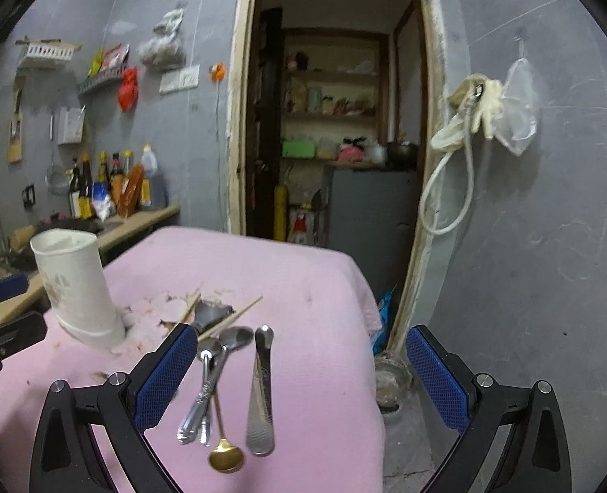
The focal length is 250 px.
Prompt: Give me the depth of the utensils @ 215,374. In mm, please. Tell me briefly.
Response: 217 millimetres.

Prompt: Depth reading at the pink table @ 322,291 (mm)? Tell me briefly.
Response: Around 376 millimetres.

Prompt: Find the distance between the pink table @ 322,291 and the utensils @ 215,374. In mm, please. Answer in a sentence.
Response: They're about 207 millimetres apart.

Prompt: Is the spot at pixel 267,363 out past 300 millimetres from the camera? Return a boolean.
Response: False

